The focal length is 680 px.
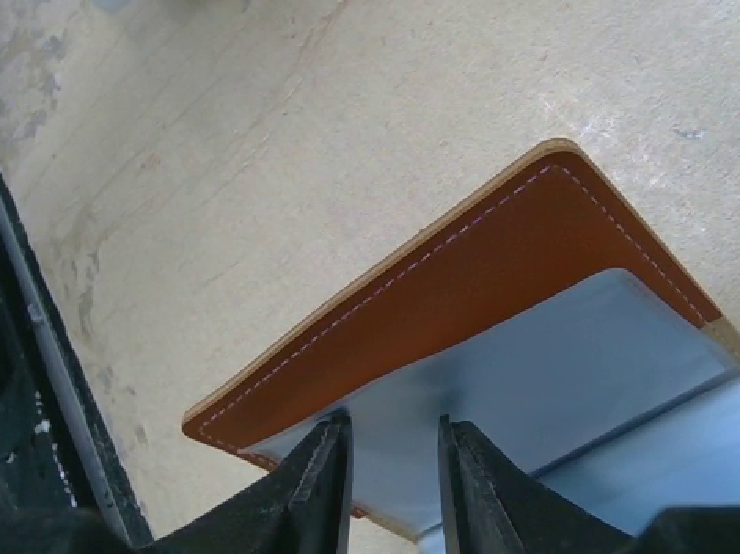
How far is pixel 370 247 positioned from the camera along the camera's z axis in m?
0.22

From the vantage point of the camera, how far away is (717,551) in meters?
0.03

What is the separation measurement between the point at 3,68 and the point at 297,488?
0.41m

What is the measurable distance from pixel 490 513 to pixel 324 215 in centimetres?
16.6

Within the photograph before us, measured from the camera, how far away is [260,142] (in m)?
0.26

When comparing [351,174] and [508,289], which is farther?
[351,174]

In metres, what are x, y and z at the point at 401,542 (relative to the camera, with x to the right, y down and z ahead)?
(0.009, 0.079, 0.202)

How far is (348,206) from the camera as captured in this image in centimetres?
23.0

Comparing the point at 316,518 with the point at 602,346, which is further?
the point at 602,346

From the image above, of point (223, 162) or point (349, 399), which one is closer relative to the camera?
point (349, 399)

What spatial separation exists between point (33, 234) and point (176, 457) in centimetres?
16.4

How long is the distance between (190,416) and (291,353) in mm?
31

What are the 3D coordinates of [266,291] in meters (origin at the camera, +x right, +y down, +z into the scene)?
(-0.037, 0.005, 0.250)

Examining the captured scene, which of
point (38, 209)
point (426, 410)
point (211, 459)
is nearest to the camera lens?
point (426, 410)

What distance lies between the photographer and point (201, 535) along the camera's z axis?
7.6 cm

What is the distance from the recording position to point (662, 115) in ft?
0.55

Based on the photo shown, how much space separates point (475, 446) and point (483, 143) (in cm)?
11.3

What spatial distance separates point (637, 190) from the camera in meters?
0.17

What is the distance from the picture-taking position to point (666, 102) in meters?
0.17

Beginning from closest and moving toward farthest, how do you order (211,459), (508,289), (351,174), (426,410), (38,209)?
(508,289) → (426,410) → (351,174) → (211,459) → (38,209)

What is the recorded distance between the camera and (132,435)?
29.0 centimetres

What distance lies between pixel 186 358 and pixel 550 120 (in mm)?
168

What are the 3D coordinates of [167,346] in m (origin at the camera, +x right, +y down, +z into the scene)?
(-0.082, 0.028, 0.282)
